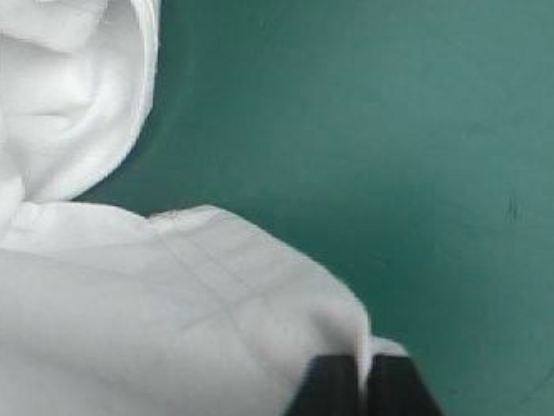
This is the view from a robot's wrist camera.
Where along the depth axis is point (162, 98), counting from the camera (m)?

0.284 meters

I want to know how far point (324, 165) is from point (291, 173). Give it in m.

0.012 meters

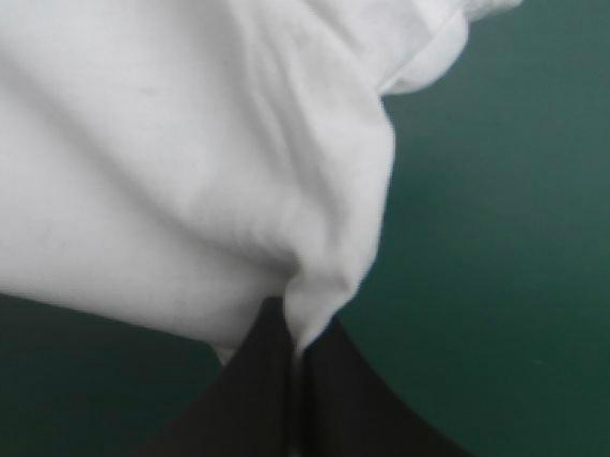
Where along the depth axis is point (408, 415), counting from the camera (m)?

0.077 meters

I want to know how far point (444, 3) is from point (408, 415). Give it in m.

0.112 meters

